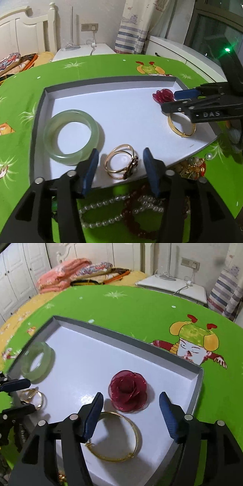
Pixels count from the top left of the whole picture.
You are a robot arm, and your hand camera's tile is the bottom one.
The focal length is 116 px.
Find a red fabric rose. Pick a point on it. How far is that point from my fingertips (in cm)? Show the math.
Where the fingertips would meet: at (132, 398), depth ≈ 12.9 cm
Red fabric rose: at (128, 390), depth ≈ 11.6 cm
Forward = object depth − fingertip depth = 11.6 − 12.9 = -1.3 cm
Right of the fingertips ≈ -0.4 cm
Down from the fingertips ≈ -1.2 cm
Straight-line distance = √(forward² + right² + down²) = √((-1.3)² + (-0.4)² + (-1.2)²) = 1.8 cm
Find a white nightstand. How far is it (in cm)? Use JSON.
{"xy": [173, 286], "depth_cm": 67.0}
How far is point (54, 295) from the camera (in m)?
0.810
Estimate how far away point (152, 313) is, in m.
0.220
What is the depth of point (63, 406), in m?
0.128
